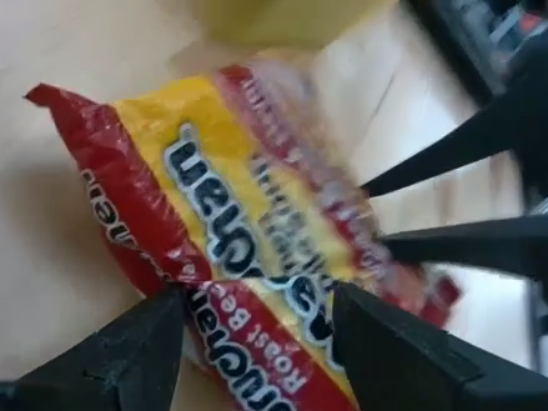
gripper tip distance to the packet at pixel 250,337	11 mm
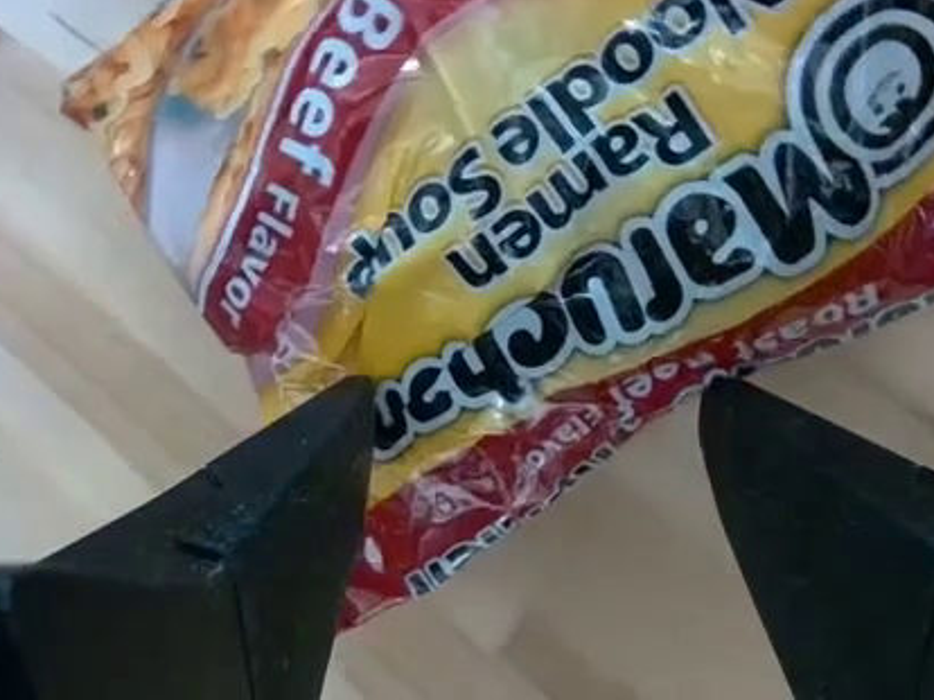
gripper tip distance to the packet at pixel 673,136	44 mm
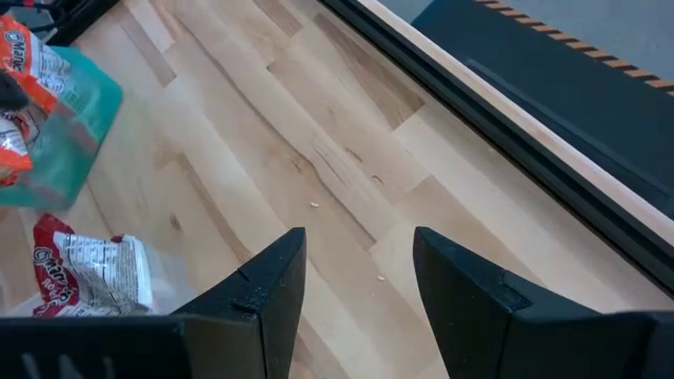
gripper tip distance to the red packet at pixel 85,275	247 mm
